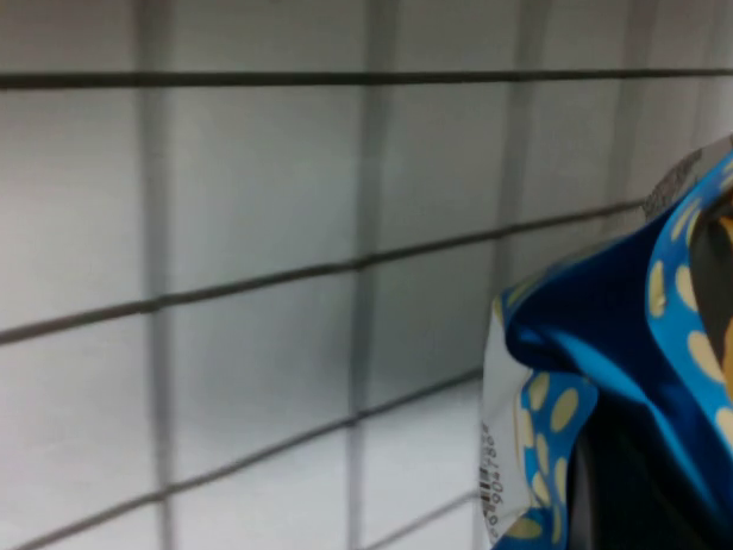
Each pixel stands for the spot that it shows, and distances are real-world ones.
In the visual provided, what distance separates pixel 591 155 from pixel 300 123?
0.101 meters

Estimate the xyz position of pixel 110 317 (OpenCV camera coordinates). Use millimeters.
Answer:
(-48, 8, 135)

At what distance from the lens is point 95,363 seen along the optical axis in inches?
5.33

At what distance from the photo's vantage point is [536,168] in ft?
0.652

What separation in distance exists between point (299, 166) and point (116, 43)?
1.69 inches

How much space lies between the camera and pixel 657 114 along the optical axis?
227 mm

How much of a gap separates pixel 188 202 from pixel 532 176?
100mm

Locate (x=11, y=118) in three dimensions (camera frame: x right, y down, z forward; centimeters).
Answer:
(-5.7, -2.5, 11.7)

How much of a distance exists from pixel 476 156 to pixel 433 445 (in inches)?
3.14

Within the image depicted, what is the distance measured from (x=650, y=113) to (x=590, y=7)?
0.045 meters

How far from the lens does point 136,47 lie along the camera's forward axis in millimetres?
126

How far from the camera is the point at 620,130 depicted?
0.714 ft

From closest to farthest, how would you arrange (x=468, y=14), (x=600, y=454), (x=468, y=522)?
(x=600, y=454)
(x=468, y=14)
(x=468, y=522)

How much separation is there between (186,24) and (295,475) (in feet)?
0.336

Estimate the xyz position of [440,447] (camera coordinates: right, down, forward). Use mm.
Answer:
(21, 48, 202)

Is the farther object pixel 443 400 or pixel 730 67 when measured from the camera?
pixel 730 67

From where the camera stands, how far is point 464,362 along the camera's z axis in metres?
0.200

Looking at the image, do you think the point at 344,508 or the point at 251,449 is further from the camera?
the point at 344,508

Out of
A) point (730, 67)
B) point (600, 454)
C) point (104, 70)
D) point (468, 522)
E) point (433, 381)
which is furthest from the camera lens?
point (730, 67)

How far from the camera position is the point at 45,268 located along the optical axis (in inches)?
4.95

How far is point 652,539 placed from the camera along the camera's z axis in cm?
7.4

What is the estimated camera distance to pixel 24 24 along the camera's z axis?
11.5cm

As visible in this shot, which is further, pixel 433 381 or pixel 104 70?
pixel 433 381
